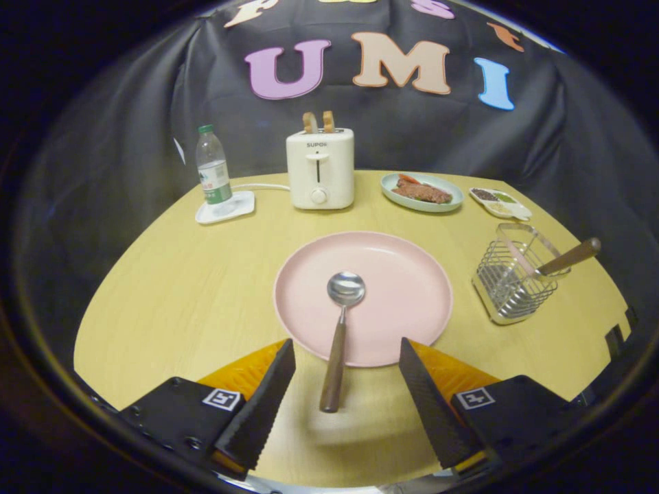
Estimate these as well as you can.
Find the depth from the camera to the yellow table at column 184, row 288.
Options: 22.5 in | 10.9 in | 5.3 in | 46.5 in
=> 10.9 in
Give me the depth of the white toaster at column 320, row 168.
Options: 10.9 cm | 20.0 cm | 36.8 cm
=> 36.8 cm
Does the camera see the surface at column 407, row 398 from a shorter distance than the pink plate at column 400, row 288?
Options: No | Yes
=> Yes
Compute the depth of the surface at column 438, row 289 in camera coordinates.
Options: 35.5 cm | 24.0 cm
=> 24.0 cm
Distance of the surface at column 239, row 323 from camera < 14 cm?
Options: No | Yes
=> No
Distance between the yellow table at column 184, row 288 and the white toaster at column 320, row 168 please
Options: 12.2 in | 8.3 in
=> 12.2 in
